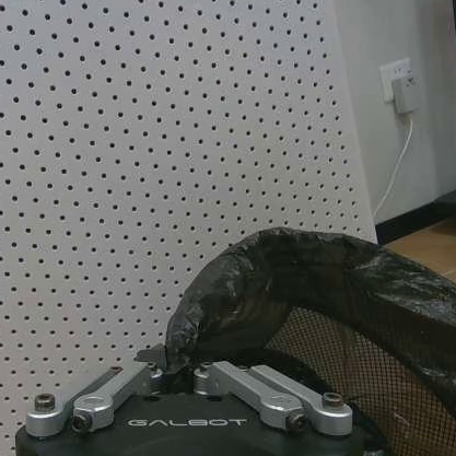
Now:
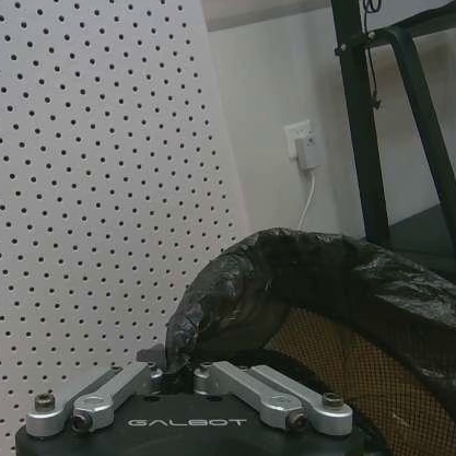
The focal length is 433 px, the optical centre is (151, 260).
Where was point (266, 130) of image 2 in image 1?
[360, 72]
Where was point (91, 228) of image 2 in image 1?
[212, 165]
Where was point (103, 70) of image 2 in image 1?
[225, 7]
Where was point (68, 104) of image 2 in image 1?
[192, 44]
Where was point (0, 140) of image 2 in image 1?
[131, 82]
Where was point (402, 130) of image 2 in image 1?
out of view
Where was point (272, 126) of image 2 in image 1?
[367, 67]
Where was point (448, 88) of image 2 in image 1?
out of view
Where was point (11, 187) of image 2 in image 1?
[141, 127]
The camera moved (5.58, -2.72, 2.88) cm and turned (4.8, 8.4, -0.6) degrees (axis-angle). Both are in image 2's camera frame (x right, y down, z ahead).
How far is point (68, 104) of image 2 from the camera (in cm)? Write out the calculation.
In image 1: (192, 44)
Lens distortion: small
With the camera's turn undone = (192, 44) rotated by (-4.8, -8.4, 0.6) degrees = (130, 88)
Parallax in x = 130 − 68 = 62 px
Pixels from centre = 130 − 151 = -21 px
Depth = (focal length × move right − pixels from centre × move ahead) / parallax = (433 × 5.58 − (-21) × 2.88) / 62 = (2416.14 − (-60.48)) / 62 = 2476.62 / 62 = 39.9 cm
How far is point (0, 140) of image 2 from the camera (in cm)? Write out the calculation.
In image 1: (131, 82)
Lens distortion: small
With the camera's turn undone = (131, 82) rotated by (-4.8, -8.4, 0.6) degrees = (70, 120)
Parallax in x = 70 − 0 = 70 px
Pixels from centre = 70 − 151 = -81 px
Depth = (focal length × move right − pixels from centre × move ahead) / parallax = (433 × 5.58 − (-81) × 2.88) / 70 = (2416.14 − (-233.28)) / 70 = 2649.42 / 70 = 37.8 cm
